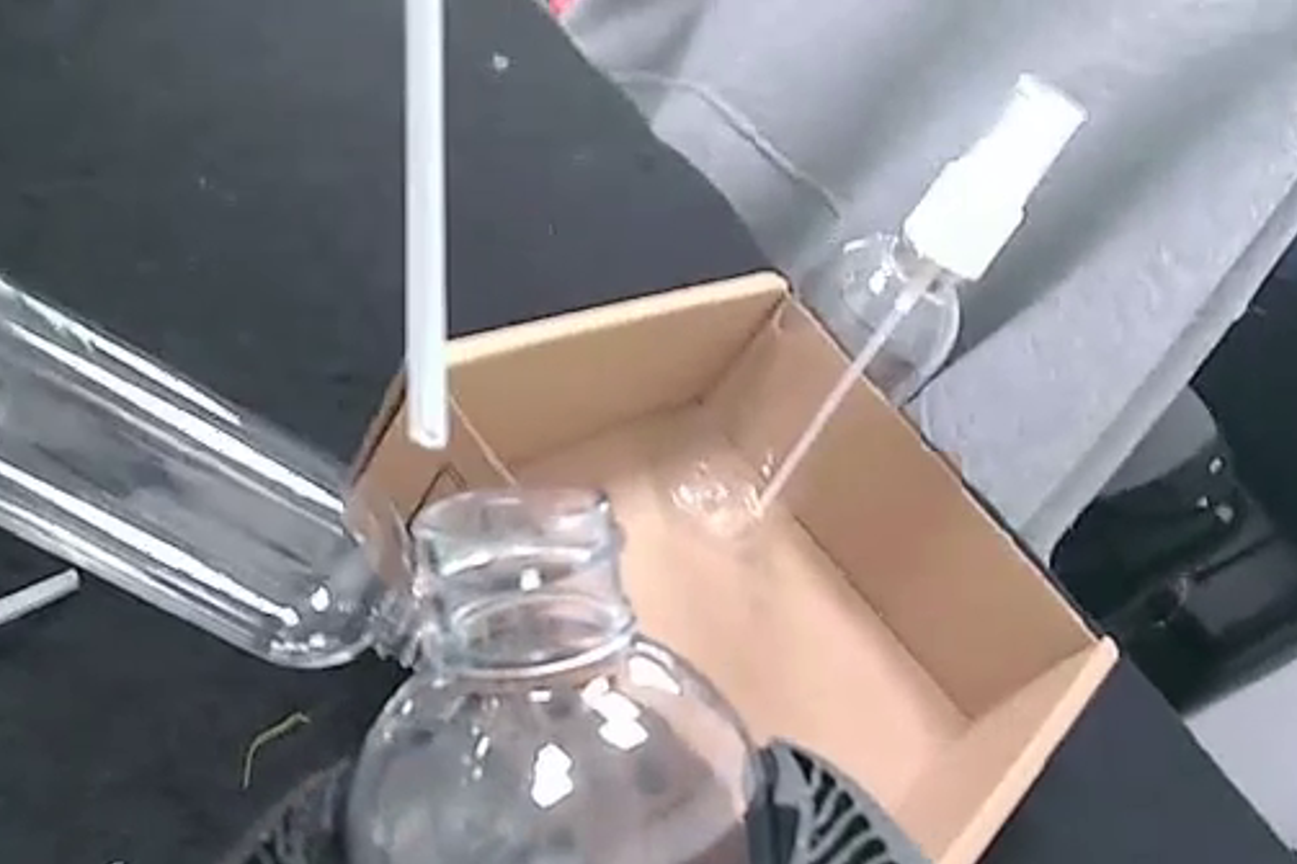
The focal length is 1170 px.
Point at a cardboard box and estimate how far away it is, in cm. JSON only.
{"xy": [880, 630], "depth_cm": 37.1}
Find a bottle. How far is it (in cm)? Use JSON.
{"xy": [560, 847], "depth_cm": 10.1}
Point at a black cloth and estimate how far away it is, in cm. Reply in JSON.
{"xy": [176, 163], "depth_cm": 32.1}
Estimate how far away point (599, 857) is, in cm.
10.1
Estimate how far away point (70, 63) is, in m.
0.322
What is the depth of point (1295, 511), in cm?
137.0
